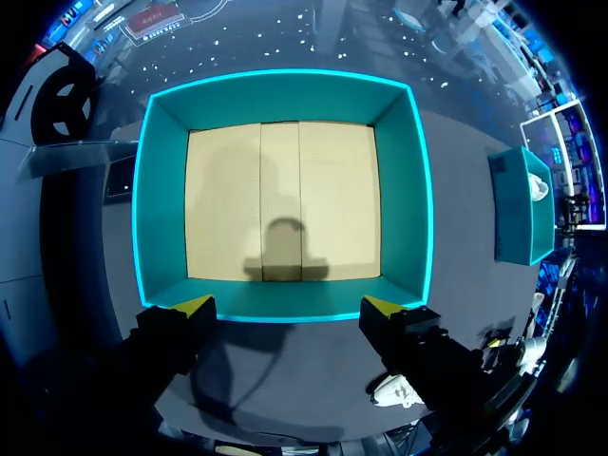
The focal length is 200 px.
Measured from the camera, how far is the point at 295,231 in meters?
0.334

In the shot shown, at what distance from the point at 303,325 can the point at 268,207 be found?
222 mm

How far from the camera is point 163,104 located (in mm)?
213

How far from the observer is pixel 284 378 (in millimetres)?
342

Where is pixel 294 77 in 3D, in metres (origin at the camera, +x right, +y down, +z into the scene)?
(-0.004, -0.191, 0.204)

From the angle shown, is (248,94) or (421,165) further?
(248,94)

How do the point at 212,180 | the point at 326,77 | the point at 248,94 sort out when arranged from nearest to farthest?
the point at 326,77 → the point at 248,94 → the point at 212,180

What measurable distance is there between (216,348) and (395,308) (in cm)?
39.3

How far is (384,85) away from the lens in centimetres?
20.4

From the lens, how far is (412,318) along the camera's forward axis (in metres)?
0.064

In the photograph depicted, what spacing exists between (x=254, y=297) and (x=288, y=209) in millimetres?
153

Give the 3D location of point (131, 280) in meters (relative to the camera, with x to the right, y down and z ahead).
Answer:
(-0.373, 0.120, 0.327)

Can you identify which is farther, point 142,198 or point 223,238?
point 223,238

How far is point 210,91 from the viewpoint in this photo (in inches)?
8.37

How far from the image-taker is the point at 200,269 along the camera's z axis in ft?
1.085

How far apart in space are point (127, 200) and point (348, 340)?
0.554 metres

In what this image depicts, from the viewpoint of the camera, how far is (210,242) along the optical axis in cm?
33.0

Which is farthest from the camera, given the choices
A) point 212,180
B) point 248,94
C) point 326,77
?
point 212,180

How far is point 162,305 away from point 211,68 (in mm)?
477

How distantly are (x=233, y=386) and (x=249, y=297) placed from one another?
29.5 centimetres

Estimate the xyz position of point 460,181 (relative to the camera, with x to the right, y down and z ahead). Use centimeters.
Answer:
(38.3, -10.7, 34.8)

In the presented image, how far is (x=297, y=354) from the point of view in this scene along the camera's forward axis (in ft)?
1.121

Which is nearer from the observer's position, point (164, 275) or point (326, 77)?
point (326, 77)
